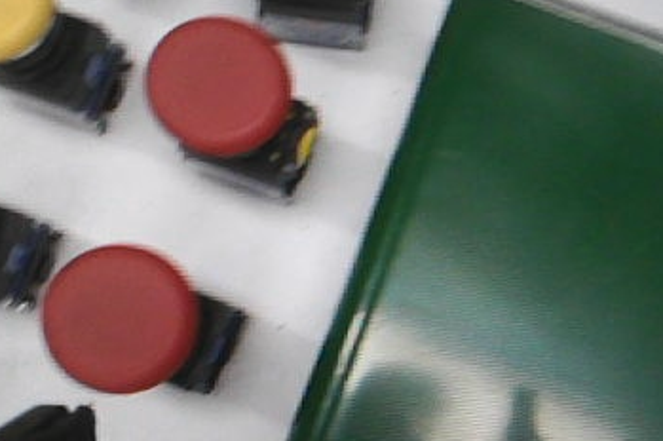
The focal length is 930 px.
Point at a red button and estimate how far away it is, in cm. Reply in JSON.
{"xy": [120, 312], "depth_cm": 23.3}
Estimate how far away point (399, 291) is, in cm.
24.0
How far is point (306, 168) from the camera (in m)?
0.312
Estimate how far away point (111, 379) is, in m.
0.231
